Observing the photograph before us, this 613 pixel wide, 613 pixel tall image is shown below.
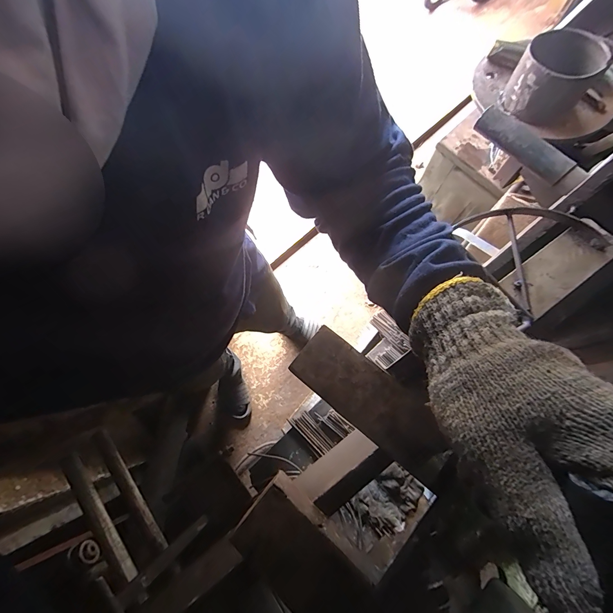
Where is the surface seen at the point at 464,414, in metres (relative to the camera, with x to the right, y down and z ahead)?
(0.080, 0.055, 0.155)

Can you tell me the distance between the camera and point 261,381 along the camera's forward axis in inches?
48.68

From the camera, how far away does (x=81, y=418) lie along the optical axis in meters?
0.697

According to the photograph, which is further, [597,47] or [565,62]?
[565,62]

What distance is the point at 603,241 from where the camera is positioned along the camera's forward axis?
0.316m

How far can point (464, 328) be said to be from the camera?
182 millimetres

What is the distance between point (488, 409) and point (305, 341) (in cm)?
107.9

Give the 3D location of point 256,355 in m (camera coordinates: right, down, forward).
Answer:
(-0.208, 0.203, 1.270)

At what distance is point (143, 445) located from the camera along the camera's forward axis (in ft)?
3.383

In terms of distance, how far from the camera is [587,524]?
12.1 cm

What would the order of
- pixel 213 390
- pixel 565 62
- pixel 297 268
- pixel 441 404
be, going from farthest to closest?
pixel 297 268
pixel 213 390
pixel 565 62
pixel 441 404

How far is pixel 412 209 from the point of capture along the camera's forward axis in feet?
0.832

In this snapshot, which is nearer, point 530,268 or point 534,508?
point 534,508

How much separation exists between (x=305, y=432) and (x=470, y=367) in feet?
2.297

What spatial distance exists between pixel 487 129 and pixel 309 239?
1031 millimetres

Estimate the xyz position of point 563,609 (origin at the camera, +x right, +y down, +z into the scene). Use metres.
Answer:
(0.094, 0.111, 0.112)

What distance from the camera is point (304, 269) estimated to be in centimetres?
139.3

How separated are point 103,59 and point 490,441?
234mm

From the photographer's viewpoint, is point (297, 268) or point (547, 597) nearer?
point (547, 597)

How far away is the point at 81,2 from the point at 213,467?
120.6 centimetres

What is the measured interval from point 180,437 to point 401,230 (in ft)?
3.749

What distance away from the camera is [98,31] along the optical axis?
0.118m

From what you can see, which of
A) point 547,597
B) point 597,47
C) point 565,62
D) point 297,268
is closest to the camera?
point 547,597
